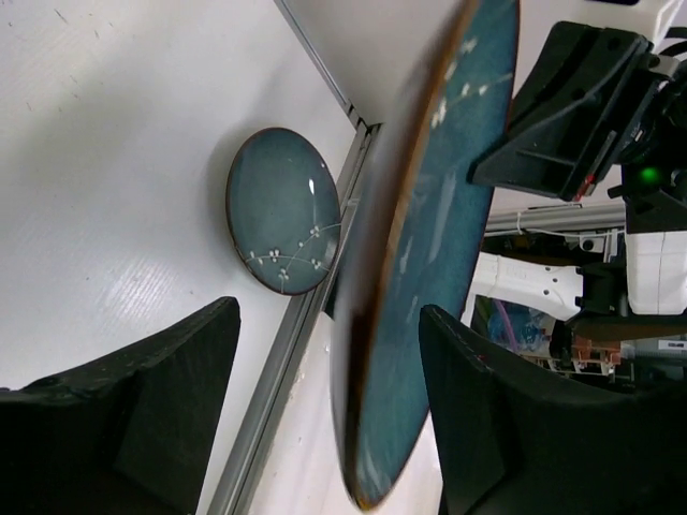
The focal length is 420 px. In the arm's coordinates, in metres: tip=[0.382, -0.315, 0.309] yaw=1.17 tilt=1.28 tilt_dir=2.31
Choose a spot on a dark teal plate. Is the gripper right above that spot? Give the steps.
Dark teal plate: pixel (282, 199)
Where the gripper would land: (24, 317)
Offset right in the picture ≈ 0.263 m
Offset up in the picture ≈ 0.163 m
Picture right, in the arm's axes = (cos(yaw), sin(yaw)) = (cos(1.17), sin(1.17)) = (0.390, 0.921)
Picture up, in the arm's axes = (-sin(yaw), cos(yaw)) = (-0.921, 0.390)
Move = offset right * picture right + offset up * picture up = 0.263 * (0.390, 0.921) + 0.163 * (-0.921, 0.390) = (-0.048, 0.306) m
Goal = tip + move = (0.382, -0.315) + (-0.048, 0.306) = (0.334, -0.009) m
Distance to move = sqrt((-0.048)^2 + 0.306^2) = 0.310 m
Lined up (within 0.02 m)? 0.310 >= 0.02, so no
